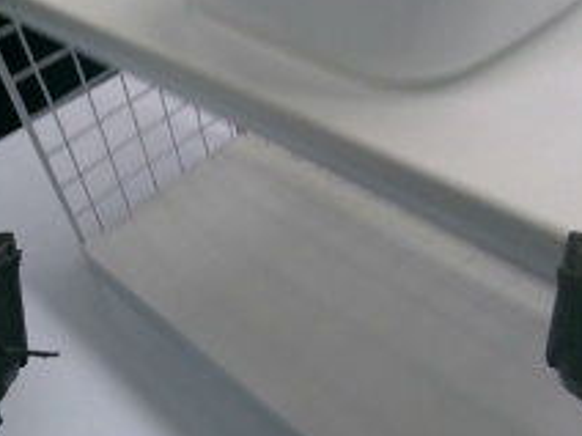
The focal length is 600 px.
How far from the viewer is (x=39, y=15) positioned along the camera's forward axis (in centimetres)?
23.3

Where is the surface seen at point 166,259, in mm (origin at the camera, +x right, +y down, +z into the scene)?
(-80, 26, 374)

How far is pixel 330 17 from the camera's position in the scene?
15.5 centimetres

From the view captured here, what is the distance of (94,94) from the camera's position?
21.70 inches

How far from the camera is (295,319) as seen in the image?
333mm

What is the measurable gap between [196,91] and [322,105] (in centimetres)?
4.7

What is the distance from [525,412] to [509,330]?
45mm

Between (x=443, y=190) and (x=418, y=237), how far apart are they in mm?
239

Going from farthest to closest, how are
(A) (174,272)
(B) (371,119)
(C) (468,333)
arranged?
(A) (174,272) > (C) (468,333) > (B) (371,119)

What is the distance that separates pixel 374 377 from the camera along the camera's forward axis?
0.304 m

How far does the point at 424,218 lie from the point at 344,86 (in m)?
0.044

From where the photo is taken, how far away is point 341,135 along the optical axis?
148 mm

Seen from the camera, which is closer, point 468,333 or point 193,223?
point 468,333

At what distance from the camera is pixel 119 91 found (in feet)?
1.803

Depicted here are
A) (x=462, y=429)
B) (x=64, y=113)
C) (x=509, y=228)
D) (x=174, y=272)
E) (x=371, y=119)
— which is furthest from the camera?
(x=64, y=113)

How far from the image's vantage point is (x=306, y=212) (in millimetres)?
392

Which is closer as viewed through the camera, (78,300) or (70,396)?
(70,396)

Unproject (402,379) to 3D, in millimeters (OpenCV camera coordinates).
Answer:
(54, 81, 302)

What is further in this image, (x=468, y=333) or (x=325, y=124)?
(x=468, y=333)

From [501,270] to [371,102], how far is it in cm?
22.0

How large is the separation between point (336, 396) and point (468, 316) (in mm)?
84

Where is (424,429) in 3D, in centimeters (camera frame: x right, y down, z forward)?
(6.1, 9.9, 28.4)

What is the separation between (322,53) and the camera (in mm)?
166
